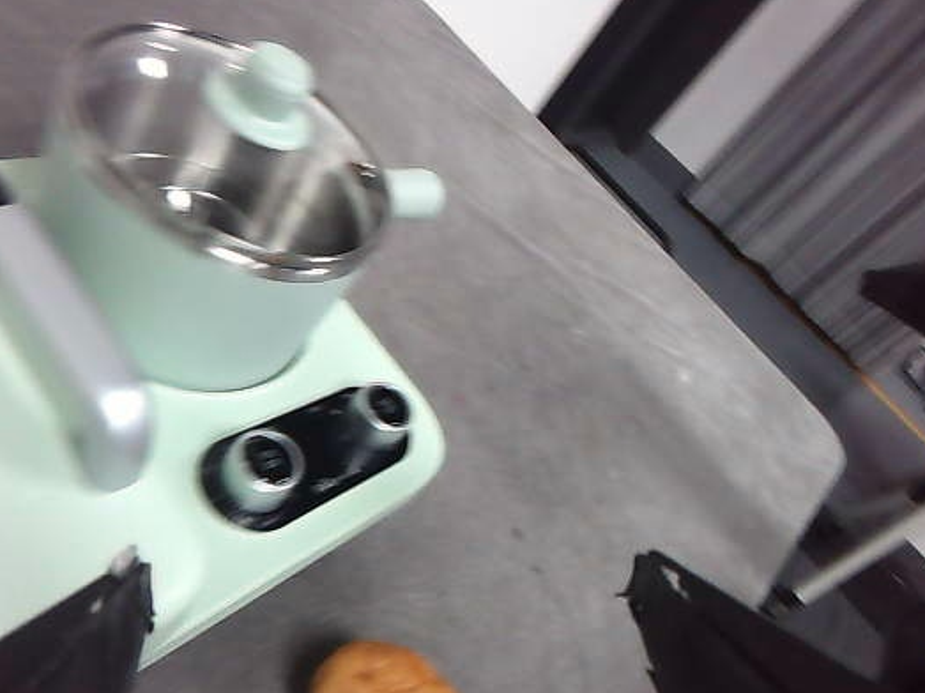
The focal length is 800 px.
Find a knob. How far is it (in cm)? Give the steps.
Location: (264, 465)
Endpoints: (232, 498), (290, 439)
Size in the image = √((290 − 232)² + (498 − 439)²) = 83 px
True size ≈ 3.8 cm
Depth = focal length × true size ÷ size in the image = 800 × 3.8 ÷ 83 = 36.6 cm
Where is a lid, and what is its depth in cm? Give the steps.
Location: (213, 129)
Endpoints: (101, 35), (366, 250)
Size in the image = √((366 − 101)² + (250 − 35)²) = 341 px
True size ≈ 15.2 cm
Depth = focal length × true size ÷ size in the image = 800 × 15.2 ÷ 341 = 35.7 cm
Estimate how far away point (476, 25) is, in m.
1.244
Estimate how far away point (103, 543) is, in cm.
28.3
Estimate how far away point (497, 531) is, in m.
0.517
